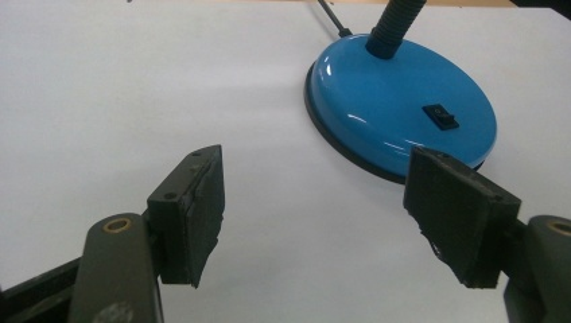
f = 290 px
- larger camera distance the spot at (98, 97) or the spot at (127, 35): the spot at (127, 35)
- sensor-to-spot at (251, 166) distance: 169 millimeters
- farther object (the spot at (392, 97) | the spot at (524, 127)): the spot at (524, 127)
- the spot at (34, 73) / the spot at (524, 127) distance: 369 millimeters
- depth to the spot at (174, 100): 189 millimeters
- the spot at (34, 73) observed depth: 180 millimeters
- distance from the spot at (251, 166) to the spot at (127, 35): 149 millimeters
